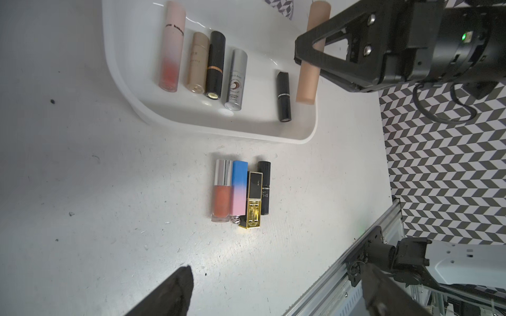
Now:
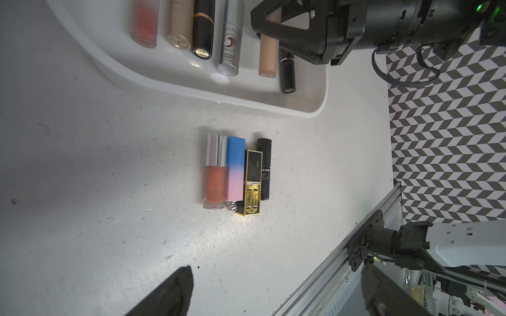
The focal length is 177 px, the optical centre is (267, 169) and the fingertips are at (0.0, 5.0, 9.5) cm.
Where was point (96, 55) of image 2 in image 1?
[136, 105]
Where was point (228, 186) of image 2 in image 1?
[232, 202]
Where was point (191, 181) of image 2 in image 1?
[202, 198]
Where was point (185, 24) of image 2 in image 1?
[200, 75]
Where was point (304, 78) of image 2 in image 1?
[298, 109]
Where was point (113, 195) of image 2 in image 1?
[140, 210]
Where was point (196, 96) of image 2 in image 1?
[208, 132]
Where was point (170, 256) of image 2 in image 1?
[182, 263]
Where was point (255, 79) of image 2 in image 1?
[256, 112]
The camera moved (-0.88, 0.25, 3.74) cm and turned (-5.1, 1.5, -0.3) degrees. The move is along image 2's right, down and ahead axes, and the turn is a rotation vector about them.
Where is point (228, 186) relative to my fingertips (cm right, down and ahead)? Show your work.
In image 1: (232, 202)
Lens distortion: small
Without the rotation = (232, 202) rotated by (5.1, -1.5, 0.3) degrees = (227, 186)
Parallax in x = 227 - 228 = -1 px, too small to triangulate
Estimated depth: about 20.6 cm
Right of the camera = (x - centre x) * depth / focal length = (228 - 267) * 20.6 / 177 = -4.5 cm
Down from the camera = (y - centre y) * depth / focal length = (186 - 169) * 20.6 / 177 = 2.0 cm
Offset = (right, down, depth) - fingertips = (-4.5, 2.0, 20.6) - (0.0, 5.0, 9.5) = (-4.5, -3.0, 11.1) cm
Between the fingers? no
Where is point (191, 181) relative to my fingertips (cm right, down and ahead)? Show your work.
In image 1: (202, 198)
Lens distortion: small
Without the rotation = (202, 198) rotated by (5.1, -1.5, 0.3) degrees = (197, 182)
Parallax in x = 197 - 191 = 6 px, too small to triangulate
Estimated depth: about 19.9 cm
Right of the camera: about -8.7 cm
Down from the camera: about 1.2 cm
Offset = (right, down, depth) - fingertips = (-8.7, 1.2, 19.9) - (0.0, 5.0, 9.5) = (-8.7, -3.8, 10.4) cm
Between the fingers? no
